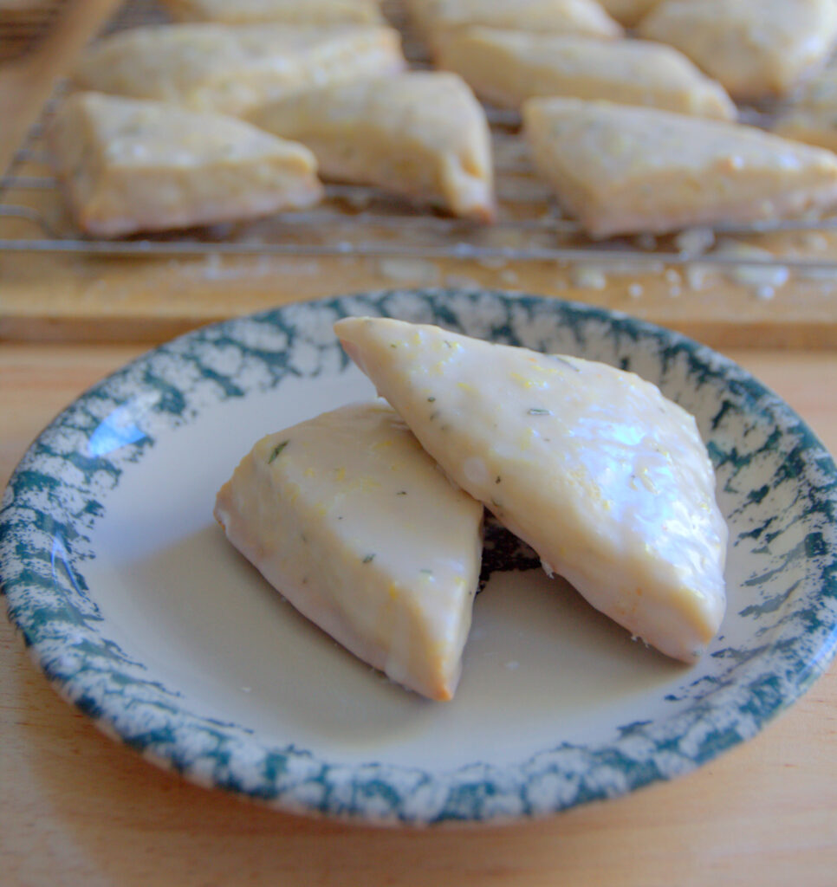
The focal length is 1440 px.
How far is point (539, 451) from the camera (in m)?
0.30
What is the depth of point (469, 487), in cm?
30.9
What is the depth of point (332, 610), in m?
0.30
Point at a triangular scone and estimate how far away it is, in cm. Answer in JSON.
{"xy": [569, 469], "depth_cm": 30.0}
